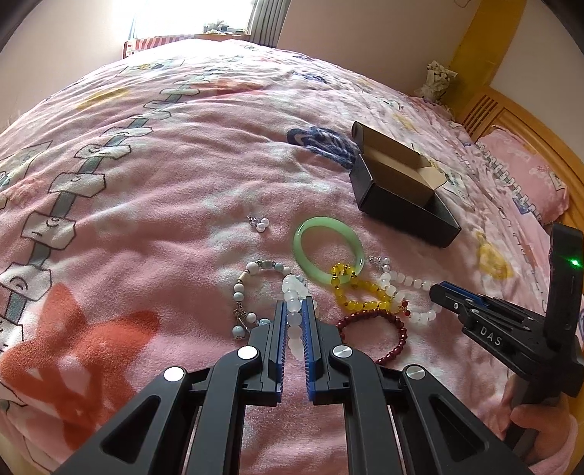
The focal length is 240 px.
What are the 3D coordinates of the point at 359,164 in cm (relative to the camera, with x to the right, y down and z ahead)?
(9.3, -10.1, 30.4)

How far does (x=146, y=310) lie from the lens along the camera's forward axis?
14.2cm

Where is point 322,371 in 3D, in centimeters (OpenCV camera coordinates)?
(1.0, 4.5, 7.0)

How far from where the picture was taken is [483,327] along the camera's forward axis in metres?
0.110

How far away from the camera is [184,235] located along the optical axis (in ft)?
0.619

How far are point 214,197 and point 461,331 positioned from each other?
0.310 m

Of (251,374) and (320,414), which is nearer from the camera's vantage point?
(251,374)

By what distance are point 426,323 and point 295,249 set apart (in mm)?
154

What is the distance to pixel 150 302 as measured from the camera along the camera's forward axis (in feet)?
0.481

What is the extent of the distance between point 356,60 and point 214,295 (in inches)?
84.02

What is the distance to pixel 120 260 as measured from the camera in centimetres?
15.7

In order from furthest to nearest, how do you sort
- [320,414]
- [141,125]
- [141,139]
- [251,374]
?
[141,125]
[141,139]
[320,414]
[251,374]

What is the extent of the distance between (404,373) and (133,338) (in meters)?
0.162

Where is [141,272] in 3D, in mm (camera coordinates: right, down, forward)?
(-119, 26, 157)

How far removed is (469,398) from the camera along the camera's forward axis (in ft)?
0.490

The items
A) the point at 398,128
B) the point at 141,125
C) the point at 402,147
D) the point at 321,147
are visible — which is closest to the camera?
the point at 141,125

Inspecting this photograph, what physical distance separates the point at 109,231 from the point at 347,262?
22.7cm

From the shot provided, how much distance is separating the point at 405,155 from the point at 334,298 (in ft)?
1.158

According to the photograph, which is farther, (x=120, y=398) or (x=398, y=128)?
(x=398, y=128)

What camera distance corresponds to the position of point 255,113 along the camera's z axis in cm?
36.4

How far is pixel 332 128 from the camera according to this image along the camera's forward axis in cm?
41.0

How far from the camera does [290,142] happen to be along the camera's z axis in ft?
1.144

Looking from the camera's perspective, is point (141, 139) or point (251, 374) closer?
point (251, 374)
